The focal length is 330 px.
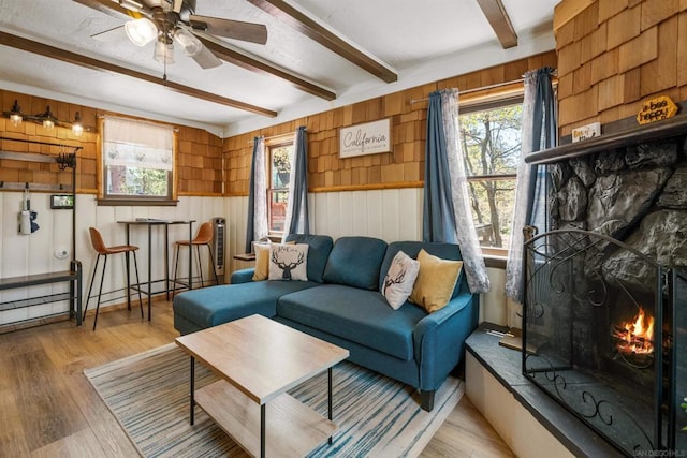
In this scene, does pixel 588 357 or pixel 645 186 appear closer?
pixel 645 186

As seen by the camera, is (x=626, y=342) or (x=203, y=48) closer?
(x=626, y=342)

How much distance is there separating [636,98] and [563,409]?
145cm

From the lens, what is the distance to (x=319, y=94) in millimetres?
3574

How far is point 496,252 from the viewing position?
276 centimetres

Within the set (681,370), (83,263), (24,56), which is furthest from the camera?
(83,263)

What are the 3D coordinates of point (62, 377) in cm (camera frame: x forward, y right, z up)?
(248, -212, -112)

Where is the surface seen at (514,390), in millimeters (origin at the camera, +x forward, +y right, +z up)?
(1691, 880, -834)

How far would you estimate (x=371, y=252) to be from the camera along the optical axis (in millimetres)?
3172

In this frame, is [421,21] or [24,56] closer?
[421,21]

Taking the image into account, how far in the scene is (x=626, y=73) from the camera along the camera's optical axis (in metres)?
1.54

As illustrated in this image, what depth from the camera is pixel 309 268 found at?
3.48 metres

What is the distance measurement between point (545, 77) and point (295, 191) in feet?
8.78

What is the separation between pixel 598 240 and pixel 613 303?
0.30 meters

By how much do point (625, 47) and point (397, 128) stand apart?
1.86m

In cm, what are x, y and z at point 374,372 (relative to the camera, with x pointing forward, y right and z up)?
(257, 24, -112)

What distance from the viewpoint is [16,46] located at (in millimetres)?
2447

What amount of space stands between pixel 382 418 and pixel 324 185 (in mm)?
2580

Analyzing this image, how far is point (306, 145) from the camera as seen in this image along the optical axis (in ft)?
13.1

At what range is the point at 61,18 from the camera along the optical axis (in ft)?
7.41

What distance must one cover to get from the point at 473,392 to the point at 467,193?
4.92 feet

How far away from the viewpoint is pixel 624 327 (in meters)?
1.50

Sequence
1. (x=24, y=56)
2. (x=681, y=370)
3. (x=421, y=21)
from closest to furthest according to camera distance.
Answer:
(x=681, y=370) < (x=421, y=21) < (x=24, y=56)
